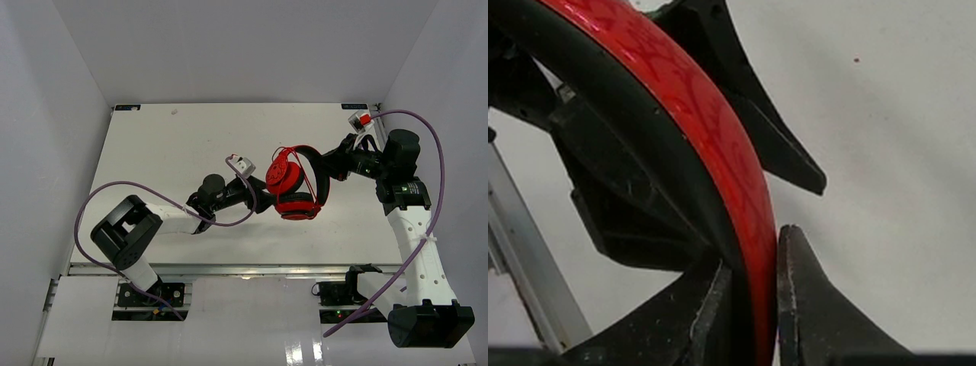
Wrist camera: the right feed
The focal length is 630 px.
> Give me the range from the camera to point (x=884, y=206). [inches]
Approx. 18.3 in.
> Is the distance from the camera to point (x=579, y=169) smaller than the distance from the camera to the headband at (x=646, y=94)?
No.
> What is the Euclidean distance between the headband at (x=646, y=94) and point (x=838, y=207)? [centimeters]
Approx. 38.6 cm.
